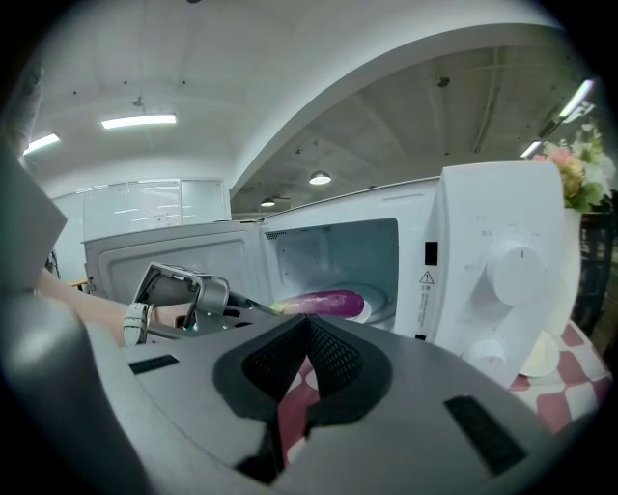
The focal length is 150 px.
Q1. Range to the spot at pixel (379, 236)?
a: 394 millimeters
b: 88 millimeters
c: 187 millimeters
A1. a: 394 millimeters

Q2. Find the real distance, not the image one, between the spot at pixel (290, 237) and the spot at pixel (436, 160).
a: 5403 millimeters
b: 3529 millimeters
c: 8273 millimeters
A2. a: 5403 millimeters

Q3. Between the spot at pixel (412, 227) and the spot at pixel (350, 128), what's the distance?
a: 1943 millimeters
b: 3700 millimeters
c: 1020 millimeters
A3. b: 3700 millimeters

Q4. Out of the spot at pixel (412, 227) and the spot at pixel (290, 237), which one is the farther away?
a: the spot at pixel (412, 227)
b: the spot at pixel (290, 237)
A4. b: the spot at pixel (290, 237)

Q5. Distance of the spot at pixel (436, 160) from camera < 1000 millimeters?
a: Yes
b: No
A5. b: No

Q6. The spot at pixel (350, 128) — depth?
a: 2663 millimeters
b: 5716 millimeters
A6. a: 2663 millimeters

